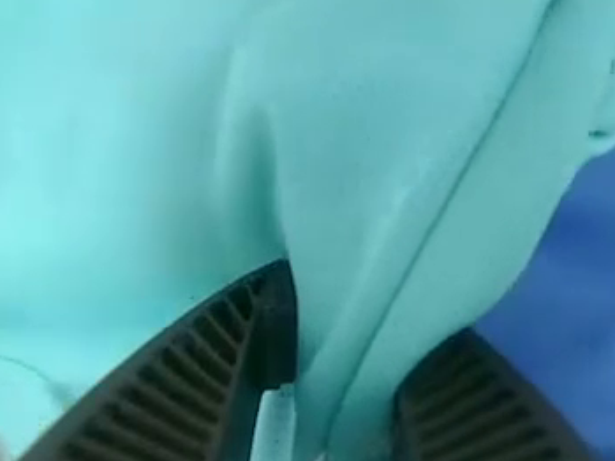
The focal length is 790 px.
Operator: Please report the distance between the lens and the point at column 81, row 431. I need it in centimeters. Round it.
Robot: 10 cm
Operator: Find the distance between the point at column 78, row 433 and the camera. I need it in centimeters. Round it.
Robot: 9 cm
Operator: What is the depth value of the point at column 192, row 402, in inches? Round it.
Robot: 4 in
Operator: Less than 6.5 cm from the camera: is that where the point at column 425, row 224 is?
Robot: no
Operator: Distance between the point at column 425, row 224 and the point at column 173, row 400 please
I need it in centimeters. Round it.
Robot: 4 cm
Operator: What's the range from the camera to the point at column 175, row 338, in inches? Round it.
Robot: 4 in
